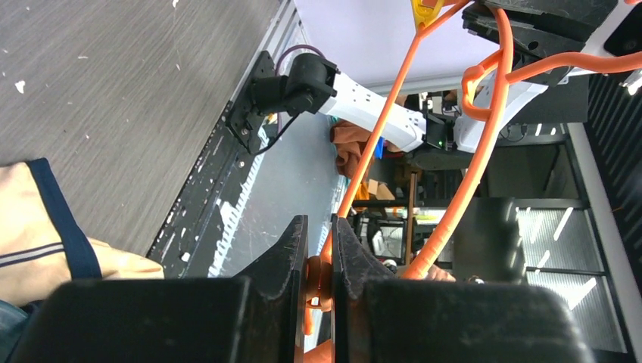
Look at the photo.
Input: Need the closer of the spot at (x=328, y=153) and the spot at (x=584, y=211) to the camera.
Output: spot at (x=328, y=153)
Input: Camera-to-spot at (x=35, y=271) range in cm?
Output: 25.0
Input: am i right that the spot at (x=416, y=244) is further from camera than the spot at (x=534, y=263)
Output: No
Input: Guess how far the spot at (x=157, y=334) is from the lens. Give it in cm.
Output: 3.1
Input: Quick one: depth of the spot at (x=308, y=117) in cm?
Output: 81.6
